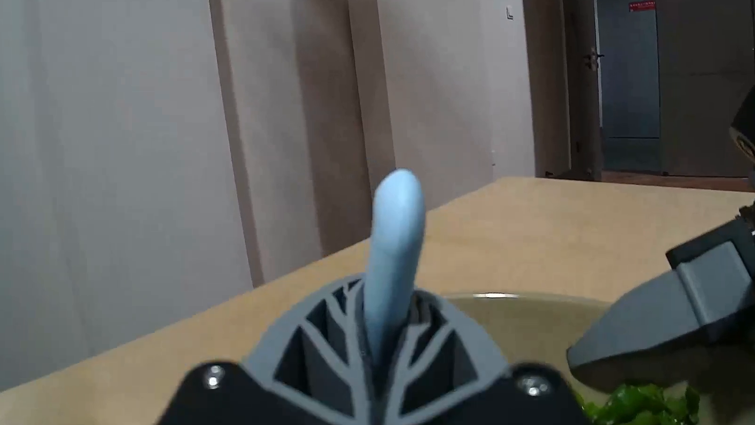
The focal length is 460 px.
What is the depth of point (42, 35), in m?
1.061
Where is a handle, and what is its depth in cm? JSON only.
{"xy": [395, 234], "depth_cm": 9.6}
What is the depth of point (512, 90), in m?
3.417
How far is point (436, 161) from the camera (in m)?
2.284
